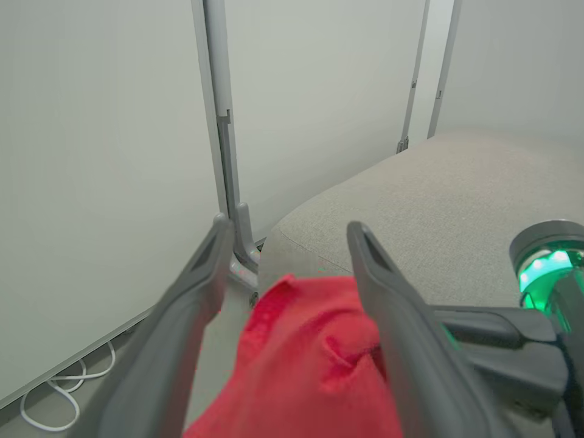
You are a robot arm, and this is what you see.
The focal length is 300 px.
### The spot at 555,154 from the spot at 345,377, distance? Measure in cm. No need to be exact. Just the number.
101

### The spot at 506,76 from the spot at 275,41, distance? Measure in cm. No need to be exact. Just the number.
94

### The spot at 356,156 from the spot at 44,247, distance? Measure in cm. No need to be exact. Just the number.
106

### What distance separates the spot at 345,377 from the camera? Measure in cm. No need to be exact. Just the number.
11

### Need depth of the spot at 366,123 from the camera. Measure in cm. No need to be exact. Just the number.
120

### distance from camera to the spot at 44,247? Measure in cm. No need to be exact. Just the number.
52

